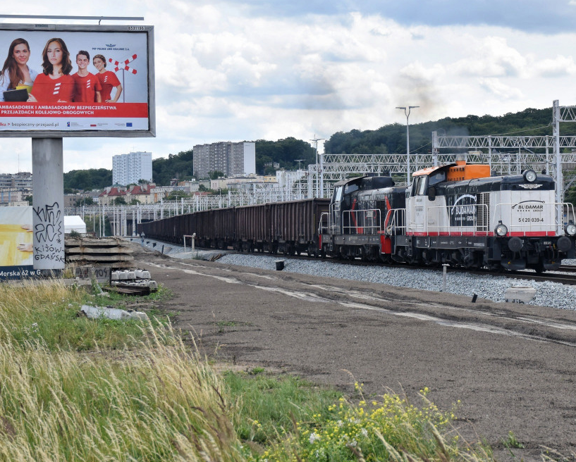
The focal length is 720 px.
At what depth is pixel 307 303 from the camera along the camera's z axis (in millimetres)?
17293

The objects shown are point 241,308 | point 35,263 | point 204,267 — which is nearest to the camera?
point 241,308

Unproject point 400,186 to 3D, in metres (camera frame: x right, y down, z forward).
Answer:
(5.16, -2.05, 32.85)

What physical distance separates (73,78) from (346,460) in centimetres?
1841

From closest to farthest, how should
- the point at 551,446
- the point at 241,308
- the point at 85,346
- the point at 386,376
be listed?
the point at 551,446 < the point at 386,376 < the point at 85,346 < the point at 241,308

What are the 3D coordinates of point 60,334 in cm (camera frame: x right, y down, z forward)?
(-390, 178, 1223)

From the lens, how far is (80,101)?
2128 cm

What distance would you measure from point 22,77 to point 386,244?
16256mm

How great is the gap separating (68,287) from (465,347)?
12047mm

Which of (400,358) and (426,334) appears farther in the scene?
(426,334)

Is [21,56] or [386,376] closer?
[386,376]

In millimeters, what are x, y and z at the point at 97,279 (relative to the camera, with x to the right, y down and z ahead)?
(-5870, 1511, 22027)

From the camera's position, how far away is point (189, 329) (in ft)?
43.9

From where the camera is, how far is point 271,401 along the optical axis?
7.35 m

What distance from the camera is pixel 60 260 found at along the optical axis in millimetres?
21119

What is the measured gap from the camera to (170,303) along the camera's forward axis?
715 inches

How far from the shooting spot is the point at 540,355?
10.3 m

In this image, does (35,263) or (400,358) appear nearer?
(400,358)

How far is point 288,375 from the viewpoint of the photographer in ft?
30.0

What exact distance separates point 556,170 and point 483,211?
2355 centimetres

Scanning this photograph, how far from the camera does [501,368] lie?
936 centimetres

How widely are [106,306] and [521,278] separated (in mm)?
12620

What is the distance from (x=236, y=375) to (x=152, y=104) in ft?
47.5
